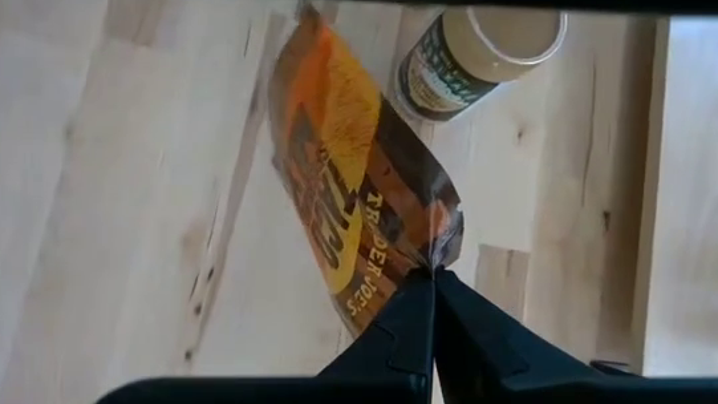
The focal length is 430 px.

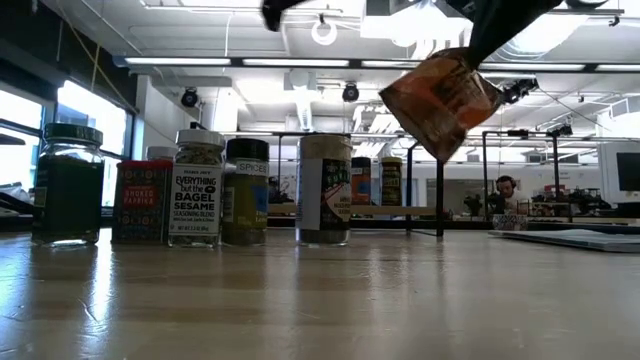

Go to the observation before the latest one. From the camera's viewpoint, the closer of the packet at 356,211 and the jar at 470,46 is the packet.
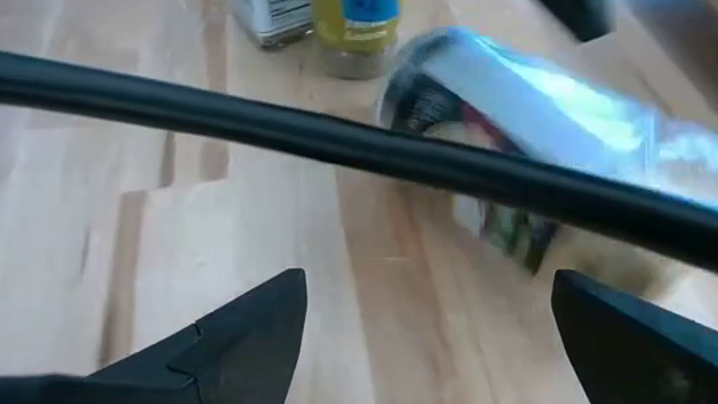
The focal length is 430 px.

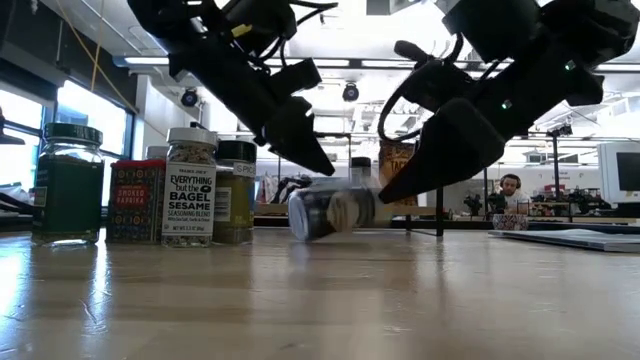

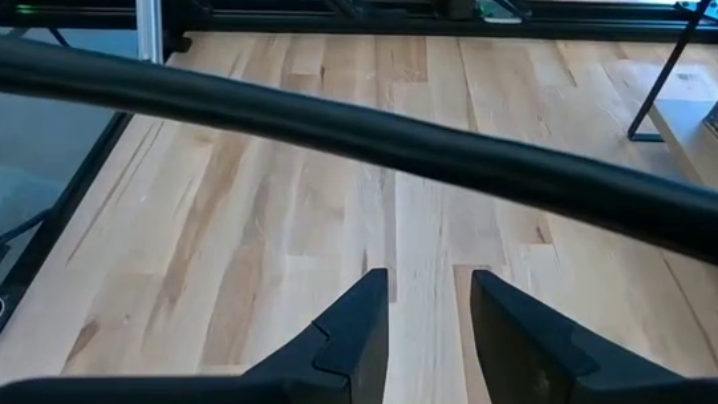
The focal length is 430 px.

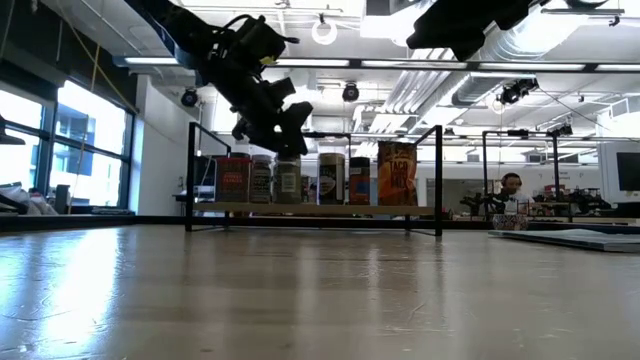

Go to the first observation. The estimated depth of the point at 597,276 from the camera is 32.5 cm.
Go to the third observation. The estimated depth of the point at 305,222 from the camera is 17.2 cm.
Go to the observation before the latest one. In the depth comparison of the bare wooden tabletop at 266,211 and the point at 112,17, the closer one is the bare wooden tabletop at 266,211.
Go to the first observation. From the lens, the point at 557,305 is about 31.4 cm away.
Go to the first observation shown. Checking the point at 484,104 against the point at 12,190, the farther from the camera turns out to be the point at 484,104.
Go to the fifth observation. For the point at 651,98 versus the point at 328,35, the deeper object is the point at 328,35.
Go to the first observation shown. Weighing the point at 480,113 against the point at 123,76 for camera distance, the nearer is the point at 123,76.
